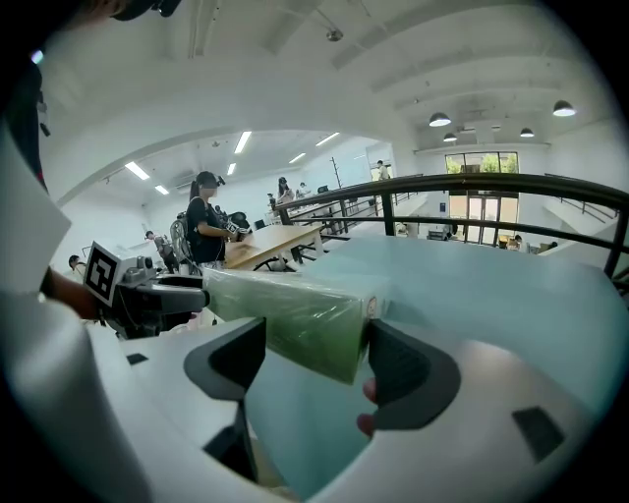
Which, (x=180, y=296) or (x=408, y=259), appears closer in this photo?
(x=180, y=296)

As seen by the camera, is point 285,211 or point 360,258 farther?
point 285,211

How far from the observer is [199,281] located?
0.207 metres

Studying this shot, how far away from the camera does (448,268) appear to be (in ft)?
1.193

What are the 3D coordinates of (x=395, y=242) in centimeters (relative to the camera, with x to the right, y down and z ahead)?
(37.4, -2.2, 63.0)

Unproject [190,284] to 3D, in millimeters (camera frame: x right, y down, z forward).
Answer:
(-207, 63, 200)

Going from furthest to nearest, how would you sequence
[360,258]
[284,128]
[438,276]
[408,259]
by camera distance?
[284,128] > [360,258] > [408,259] > [438,276]

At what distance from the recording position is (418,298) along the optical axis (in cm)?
31.2

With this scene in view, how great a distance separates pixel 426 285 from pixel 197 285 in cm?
51.9

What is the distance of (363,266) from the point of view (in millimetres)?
515

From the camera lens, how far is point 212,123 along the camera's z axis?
1.233 m

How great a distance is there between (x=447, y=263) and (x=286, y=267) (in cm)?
217.1

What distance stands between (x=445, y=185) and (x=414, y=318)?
0.690 m

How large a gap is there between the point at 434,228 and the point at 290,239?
26.866ft

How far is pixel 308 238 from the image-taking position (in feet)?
4.042

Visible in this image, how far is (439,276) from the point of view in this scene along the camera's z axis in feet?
1.143

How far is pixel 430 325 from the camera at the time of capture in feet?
0.767

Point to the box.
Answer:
[296,319]
